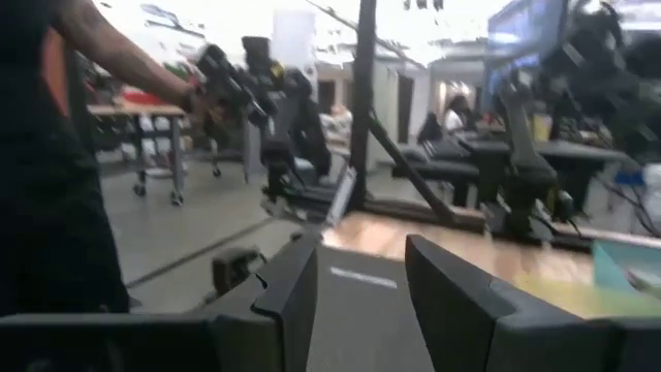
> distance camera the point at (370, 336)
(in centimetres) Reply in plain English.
Along the camera's viewing axis, the point at (370, 336) is 38.6 cm out.
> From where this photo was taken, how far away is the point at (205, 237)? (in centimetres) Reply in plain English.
The point at (205, 237) is at a depth of 265.0 cm.
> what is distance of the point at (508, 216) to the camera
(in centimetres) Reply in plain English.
The z-distance from the camera to the point at (508, 216) is 68.9 cm.
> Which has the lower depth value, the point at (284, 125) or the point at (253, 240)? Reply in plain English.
Of the point at (284, 125) and the point at (253, 240), the camera is closer to the point at (284, 125).
